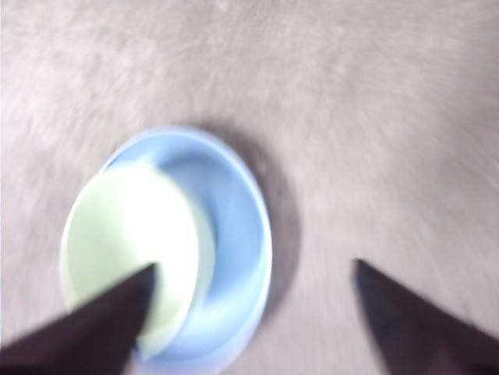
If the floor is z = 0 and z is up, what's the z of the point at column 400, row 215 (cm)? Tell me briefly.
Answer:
Its height is 0.0 centimetres.
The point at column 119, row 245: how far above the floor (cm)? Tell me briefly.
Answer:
Its height is 2.4 centimetres.
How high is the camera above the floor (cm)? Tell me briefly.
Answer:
It's 23.7 centimetres up.
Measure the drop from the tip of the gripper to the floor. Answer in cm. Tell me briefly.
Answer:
The drop is 12.6 centimetres.
